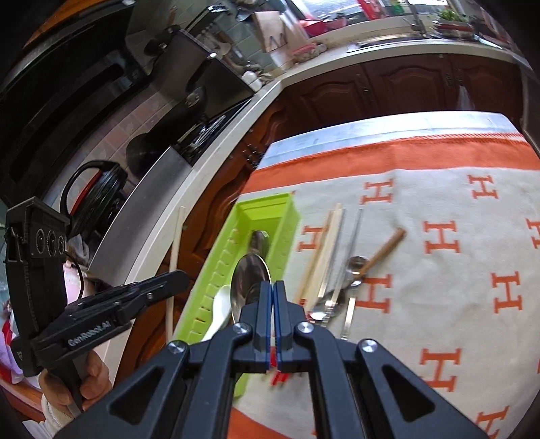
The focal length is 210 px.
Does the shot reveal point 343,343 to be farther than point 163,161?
No

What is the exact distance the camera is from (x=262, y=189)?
0.43 m

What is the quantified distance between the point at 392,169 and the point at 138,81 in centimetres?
111.4

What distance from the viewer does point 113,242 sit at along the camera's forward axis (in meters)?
0.34

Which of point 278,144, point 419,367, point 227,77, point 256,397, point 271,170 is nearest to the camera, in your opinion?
point 419,367

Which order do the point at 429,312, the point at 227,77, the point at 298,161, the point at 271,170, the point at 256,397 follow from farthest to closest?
the point at 227,77 > the point at 271,170 > the point at 298,161 > the point at 256,397 > the point at 429,312

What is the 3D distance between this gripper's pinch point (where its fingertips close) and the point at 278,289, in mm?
22

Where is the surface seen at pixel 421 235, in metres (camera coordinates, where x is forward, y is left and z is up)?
(0.199, -0.179, -0.003)

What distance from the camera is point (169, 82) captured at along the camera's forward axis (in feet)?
2.42

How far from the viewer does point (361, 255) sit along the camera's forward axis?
0.23 metres

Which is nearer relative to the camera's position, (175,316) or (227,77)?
(175,316)

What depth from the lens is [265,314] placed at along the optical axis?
0.287ft

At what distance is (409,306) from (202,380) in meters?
0.20

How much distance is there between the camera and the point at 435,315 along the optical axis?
0.475 feet

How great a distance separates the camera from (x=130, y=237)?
1.232ft

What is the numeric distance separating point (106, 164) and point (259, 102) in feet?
1.73

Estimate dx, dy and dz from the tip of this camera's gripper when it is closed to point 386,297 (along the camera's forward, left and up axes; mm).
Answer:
(59, -122, -33)

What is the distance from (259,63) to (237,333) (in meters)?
1.15

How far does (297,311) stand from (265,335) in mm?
22

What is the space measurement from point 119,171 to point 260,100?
0.51 meters

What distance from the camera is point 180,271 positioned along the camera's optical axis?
0.16 meters

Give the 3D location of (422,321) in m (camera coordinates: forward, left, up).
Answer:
(0.150, -0.150, -0.088)

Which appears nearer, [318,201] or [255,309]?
[255,309]

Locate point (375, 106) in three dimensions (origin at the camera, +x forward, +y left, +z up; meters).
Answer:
(0.636, -0.421, 0.507)

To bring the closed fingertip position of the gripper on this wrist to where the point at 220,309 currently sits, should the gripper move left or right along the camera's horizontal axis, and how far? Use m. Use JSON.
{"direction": "left", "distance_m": 0.077}

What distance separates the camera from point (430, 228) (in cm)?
19.6

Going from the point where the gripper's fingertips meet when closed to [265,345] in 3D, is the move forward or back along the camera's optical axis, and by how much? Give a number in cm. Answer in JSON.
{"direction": "back", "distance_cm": 5.7}
